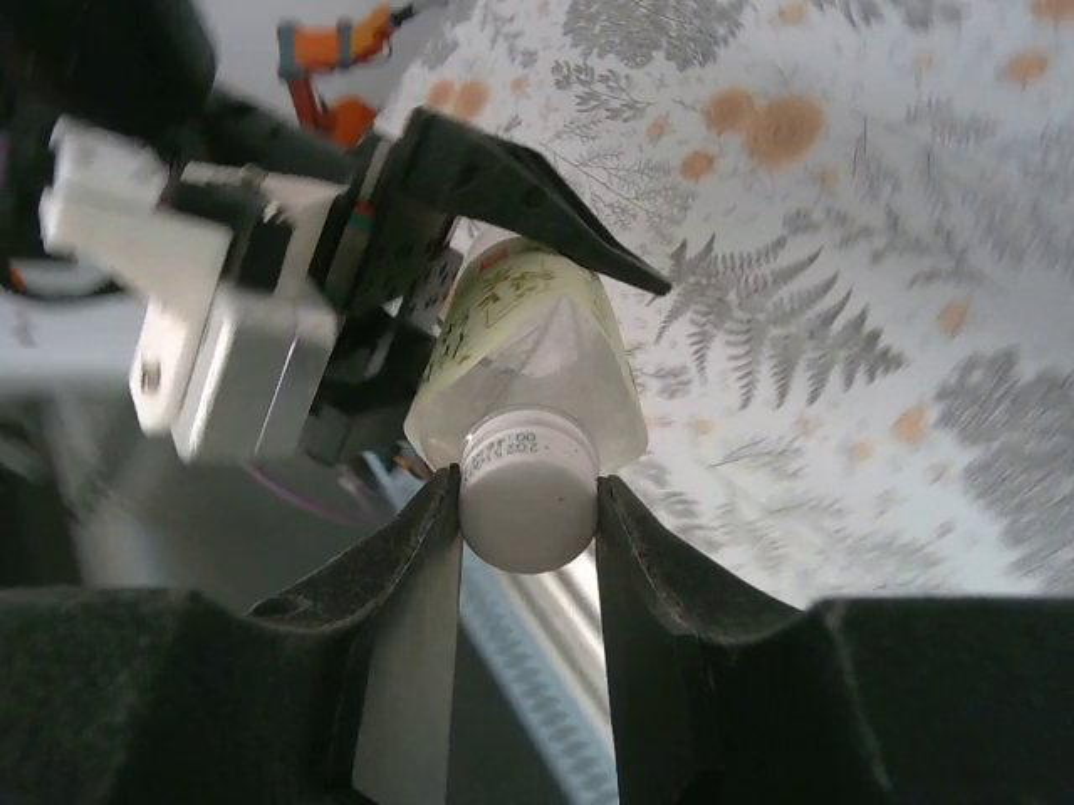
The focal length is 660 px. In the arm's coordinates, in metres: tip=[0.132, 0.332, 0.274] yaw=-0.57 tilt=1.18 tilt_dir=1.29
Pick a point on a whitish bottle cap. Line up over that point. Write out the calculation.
Whitish bottle cap: pixel (527, 498)
Where the gripper would land: (532, 484)
Error right in the picture ≈ 0.008 m
Error up in the picture ≈ -0.005 m
Picture right, in the arm's axes = (cos(yaw), sin(yaw)) = (cos(-0.57), sin(-0.57)) = (0.842, -0.540)
Picture up, in the arm's axes = (-sin(yaw), cos(yaw)) = (0.540, 0.842)
Move = error right * picture right + error up * picture up = 0.008 * (0.842, -0.540) + (-0.005) * (0.540, 0.842) = (0.004, -0.009) m
Target = tip + move = (0.132, 0.332) + (0.004, -0.009) = (0.136, 0.323) m
Length of the move = sqrt(0.004^2 + (-0.009)^2) = 0.010 m
Lined up already (within 0.02 m)? 0.010 < 0.02, so yes
